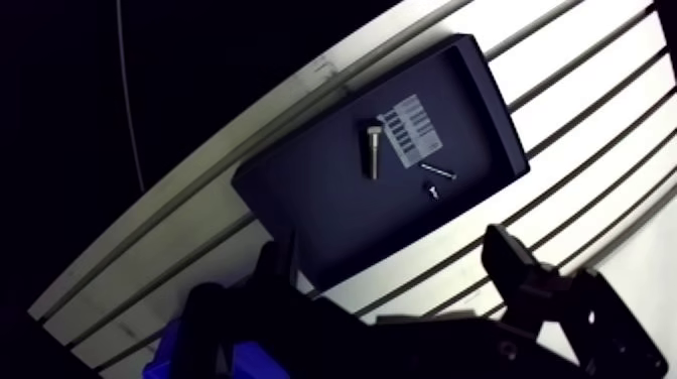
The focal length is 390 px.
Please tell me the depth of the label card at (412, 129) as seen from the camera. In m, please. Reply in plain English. From where the picture was taken, the label card at (412, 129) is about 0.296 m away.
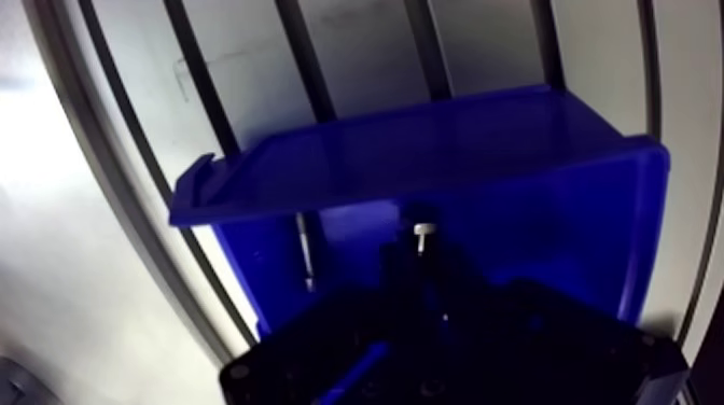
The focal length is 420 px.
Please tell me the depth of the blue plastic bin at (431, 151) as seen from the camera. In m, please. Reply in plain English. From where the picture was taken, the blue plastic bin at (431, 151) is about 0.126 m away.
